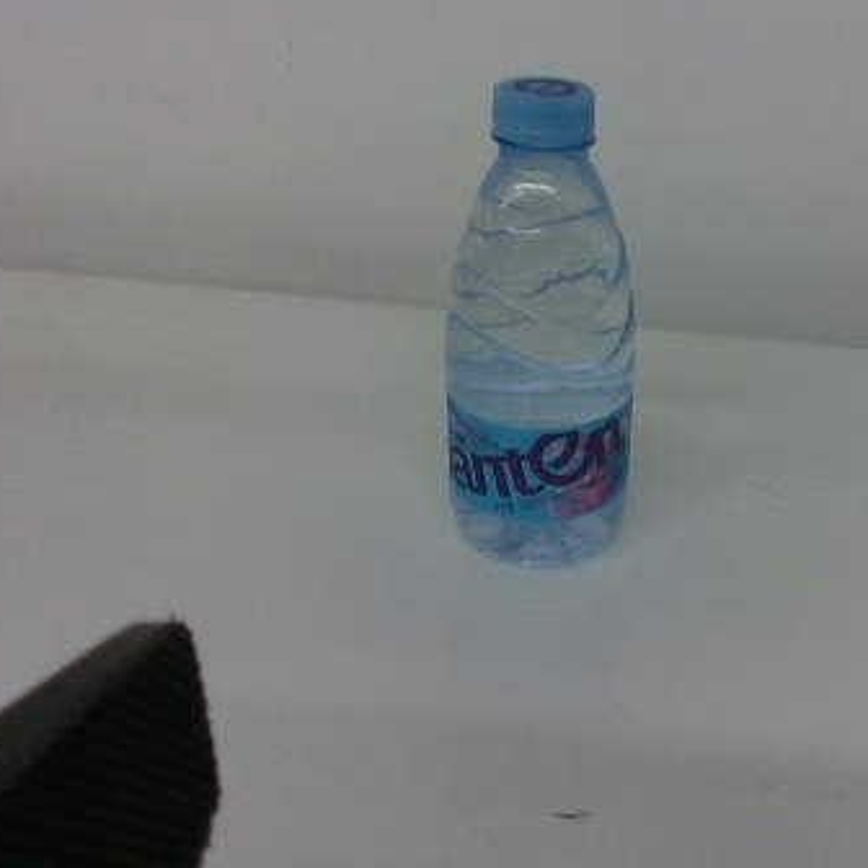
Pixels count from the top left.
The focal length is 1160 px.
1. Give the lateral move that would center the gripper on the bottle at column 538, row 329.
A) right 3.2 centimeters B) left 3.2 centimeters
B
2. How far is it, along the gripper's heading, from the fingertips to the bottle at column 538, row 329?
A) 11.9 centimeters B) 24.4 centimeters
B
